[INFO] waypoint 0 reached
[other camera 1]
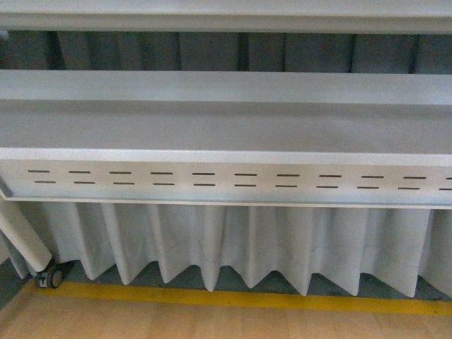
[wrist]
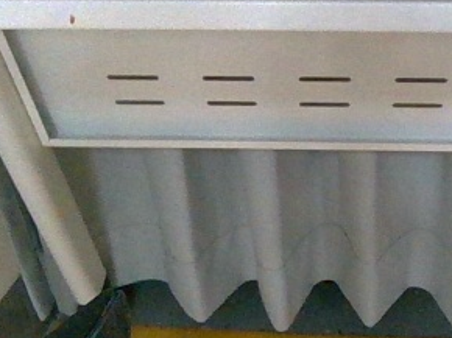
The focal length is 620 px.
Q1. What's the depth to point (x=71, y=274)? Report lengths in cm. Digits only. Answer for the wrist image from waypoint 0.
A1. 68

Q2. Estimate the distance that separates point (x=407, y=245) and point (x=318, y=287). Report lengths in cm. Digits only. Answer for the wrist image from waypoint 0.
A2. 14

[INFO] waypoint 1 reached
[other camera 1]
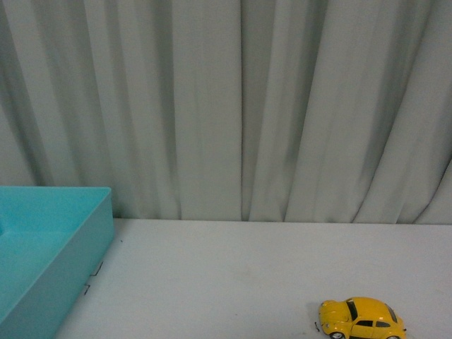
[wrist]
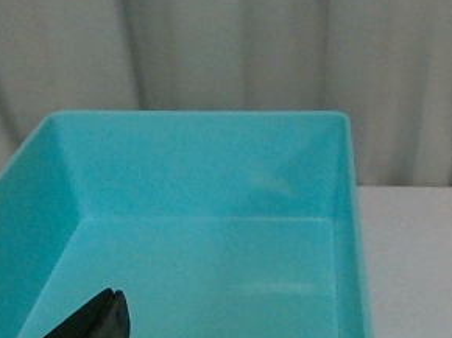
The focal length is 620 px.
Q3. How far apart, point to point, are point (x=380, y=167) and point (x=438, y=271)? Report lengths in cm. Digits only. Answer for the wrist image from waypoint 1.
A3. 13

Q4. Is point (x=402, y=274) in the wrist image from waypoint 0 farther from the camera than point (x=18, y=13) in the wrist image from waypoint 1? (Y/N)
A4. Y

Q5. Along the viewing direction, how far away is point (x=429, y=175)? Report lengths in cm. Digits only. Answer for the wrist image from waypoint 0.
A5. 69

